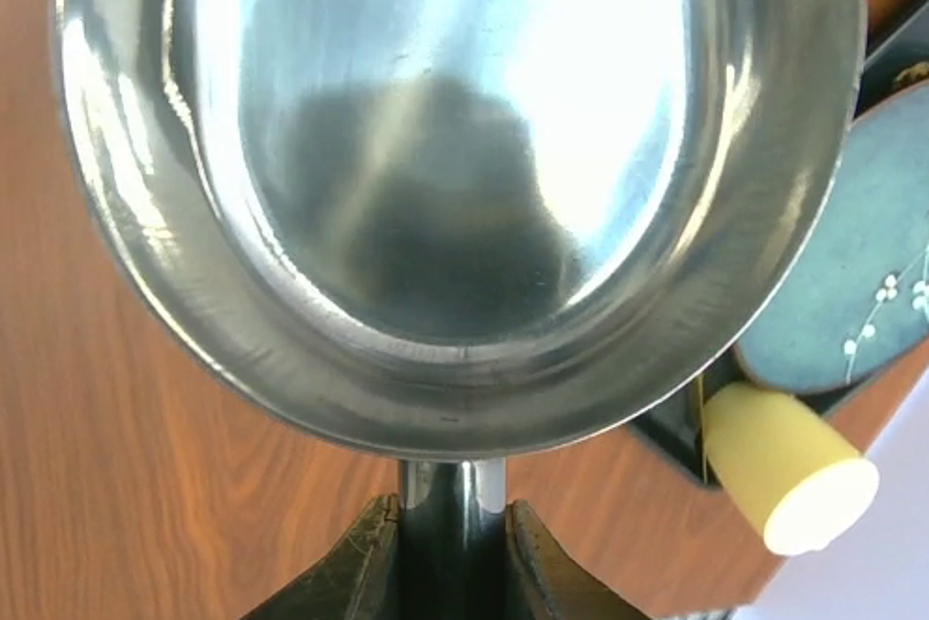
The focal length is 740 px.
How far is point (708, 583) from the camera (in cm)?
71.4
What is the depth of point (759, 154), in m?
0.118
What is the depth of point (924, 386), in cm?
60.5
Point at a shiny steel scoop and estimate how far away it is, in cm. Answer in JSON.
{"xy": [456, 206], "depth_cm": 11.8}
